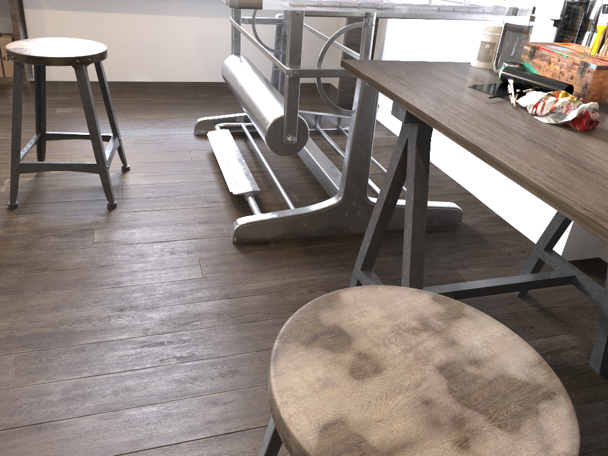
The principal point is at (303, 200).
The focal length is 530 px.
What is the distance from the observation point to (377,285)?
2.26 ft

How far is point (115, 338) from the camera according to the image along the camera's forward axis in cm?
129

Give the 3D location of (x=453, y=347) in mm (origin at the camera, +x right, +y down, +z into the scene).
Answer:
(169, 166, 593)

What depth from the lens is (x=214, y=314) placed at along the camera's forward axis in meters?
1.40

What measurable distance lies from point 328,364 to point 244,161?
5.39 ft

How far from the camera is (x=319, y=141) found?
8.70ft

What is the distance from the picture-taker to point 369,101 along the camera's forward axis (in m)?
1.63

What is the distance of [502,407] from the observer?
0.52 meters

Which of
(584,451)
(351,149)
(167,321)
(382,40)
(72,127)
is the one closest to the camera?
(584,451)

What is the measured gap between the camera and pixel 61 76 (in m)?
3.20

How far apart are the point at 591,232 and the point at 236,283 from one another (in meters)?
1.09

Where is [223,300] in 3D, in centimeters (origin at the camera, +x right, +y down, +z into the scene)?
(-22, 28, 146)

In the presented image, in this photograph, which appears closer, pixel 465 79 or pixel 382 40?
pixel 465 79

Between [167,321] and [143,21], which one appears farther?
[143,21]

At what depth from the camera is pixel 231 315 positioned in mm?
1401

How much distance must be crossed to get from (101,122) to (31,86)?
2.50ft

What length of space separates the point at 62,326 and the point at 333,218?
0.89 metres

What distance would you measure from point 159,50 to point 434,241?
7.46 feet

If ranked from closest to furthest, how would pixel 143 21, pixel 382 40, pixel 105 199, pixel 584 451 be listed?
pixel 584 451 → pixel 105 199 → pixel 382 40 → pixel 143 21

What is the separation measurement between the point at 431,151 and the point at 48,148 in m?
1.74

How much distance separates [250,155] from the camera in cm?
241

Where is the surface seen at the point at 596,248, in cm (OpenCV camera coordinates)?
(101, 17, 182)

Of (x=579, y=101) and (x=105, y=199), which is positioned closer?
(x=579, y=101)
